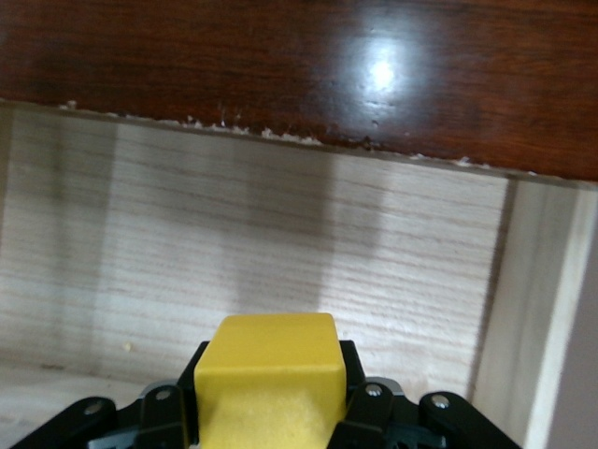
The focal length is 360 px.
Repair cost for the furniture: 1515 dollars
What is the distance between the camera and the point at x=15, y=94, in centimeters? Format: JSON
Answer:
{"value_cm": 12.9}
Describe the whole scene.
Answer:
The camera looks down into a pale wooden compartment that looks like an open drawer, with a glossy dark brown wooden surface along the top of the view. A yellow block sits between black gripper fingers at the bottom. The edge of the dark wood is chipped, and a bright light reflects off its surface.
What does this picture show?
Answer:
A robot gripper holds a yellow block over what looks like an open wooden drawer.
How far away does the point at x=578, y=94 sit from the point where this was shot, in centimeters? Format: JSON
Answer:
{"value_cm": 12.1}
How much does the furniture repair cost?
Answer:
The repair costs 1515 dollars.
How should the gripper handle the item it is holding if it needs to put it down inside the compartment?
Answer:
Keep a steady grip, lower it gently to the bottom, and only then open the fingers.
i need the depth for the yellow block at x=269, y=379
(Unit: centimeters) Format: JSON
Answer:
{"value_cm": 11.6}
